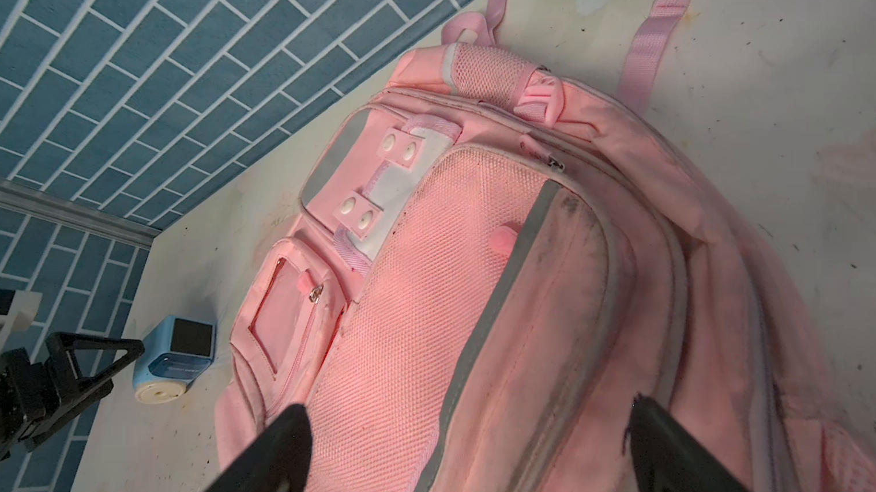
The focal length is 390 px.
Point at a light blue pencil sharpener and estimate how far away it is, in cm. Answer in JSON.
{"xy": [179, 346], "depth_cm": 45.2}
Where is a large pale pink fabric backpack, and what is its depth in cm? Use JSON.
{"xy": [514, 269], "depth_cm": 19.0}
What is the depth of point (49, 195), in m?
0.69
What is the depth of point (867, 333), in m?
0.18
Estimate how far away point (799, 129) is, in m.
0.23
